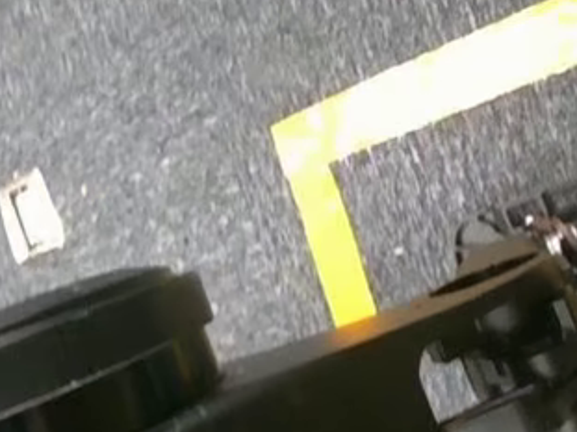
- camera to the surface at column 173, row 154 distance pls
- 100.2 centimeters
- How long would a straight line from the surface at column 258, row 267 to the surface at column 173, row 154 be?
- 18.0 centimeters
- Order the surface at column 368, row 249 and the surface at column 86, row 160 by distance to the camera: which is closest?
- the surface at column 368, row 249
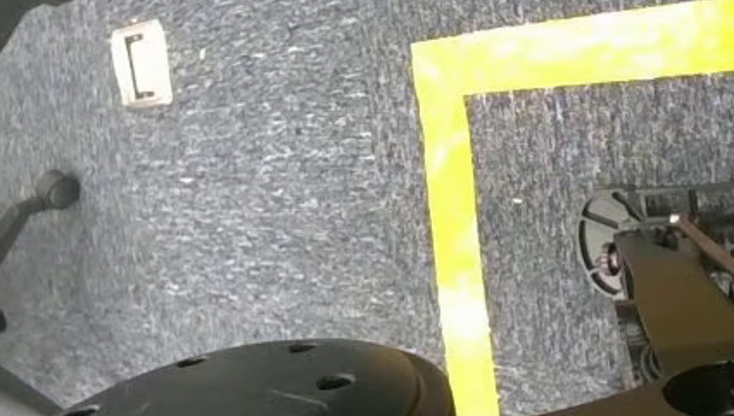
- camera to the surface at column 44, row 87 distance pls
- 130.4 centimeters
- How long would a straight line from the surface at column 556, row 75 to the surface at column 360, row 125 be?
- 26.2 centimeters
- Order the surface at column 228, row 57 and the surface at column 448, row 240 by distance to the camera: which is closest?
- the surface at column 448, row 240
